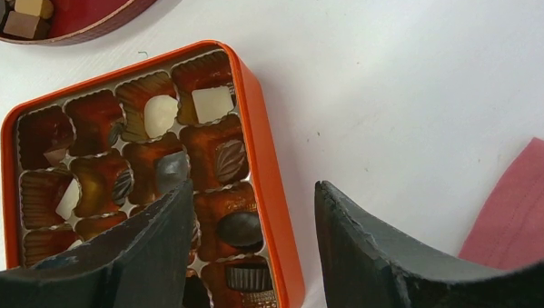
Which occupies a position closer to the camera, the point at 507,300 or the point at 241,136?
the point at 507,300

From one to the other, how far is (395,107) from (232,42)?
0.132 meters

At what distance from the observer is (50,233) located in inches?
10.87

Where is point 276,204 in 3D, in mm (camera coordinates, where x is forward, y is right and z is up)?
(248, 3, -32)

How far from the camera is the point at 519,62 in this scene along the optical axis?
0.254m

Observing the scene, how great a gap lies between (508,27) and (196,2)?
228 mm

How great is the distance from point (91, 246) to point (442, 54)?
0.253m

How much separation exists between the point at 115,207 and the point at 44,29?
7.11 inches

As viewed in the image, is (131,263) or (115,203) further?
(115,203)

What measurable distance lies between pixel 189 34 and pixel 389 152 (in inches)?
7.15

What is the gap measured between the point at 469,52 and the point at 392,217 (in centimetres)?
12.1

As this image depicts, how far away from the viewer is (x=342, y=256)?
103 mm

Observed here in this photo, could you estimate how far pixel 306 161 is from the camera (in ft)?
0.910

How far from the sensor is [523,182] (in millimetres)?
238

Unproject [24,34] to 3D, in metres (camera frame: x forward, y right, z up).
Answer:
(0.333, -0.218, 0.106)

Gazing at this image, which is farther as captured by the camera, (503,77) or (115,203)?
(115,203)

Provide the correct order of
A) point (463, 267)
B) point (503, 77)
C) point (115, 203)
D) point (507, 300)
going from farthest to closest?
1. point (115, 203)
2. point (503, 77)
3. point (463, 267)
4. point (507, 300)

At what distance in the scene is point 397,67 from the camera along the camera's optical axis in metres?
0.272

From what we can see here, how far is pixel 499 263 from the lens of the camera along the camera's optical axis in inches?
9.37

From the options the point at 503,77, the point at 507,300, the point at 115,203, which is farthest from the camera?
the point at 115,203

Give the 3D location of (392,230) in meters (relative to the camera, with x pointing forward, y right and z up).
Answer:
(0.097, 0.029, -0.019)

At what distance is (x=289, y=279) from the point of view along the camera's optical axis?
0.228 metres

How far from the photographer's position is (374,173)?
0.265 metres
